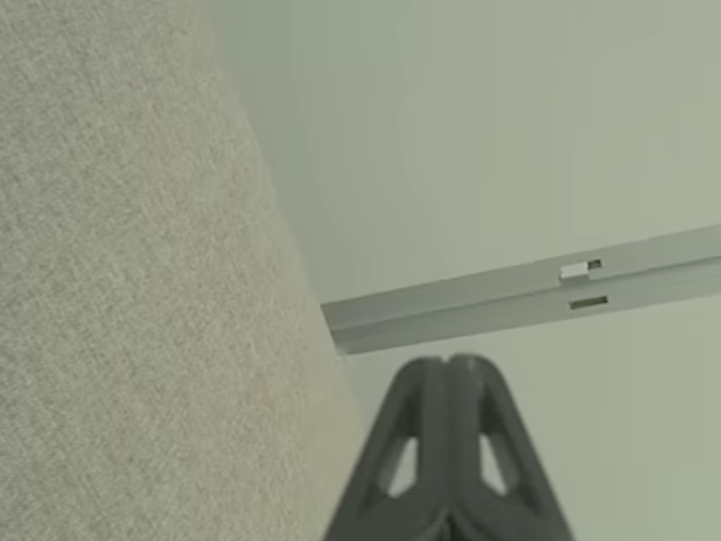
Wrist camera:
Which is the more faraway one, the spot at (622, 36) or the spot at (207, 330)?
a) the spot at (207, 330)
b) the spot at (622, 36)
b)
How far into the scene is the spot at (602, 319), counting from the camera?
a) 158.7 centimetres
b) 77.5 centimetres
b)
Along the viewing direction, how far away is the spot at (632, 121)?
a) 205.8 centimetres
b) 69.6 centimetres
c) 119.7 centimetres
b)
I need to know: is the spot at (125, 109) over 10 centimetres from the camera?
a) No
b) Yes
b)
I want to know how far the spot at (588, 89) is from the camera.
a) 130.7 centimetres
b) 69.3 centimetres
b)
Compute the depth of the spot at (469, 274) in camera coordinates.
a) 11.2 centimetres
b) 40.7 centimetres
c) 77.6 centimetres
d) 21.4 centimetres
c)
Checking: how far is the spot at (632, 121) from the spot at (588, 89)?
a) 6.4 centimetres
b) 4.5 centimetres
b)
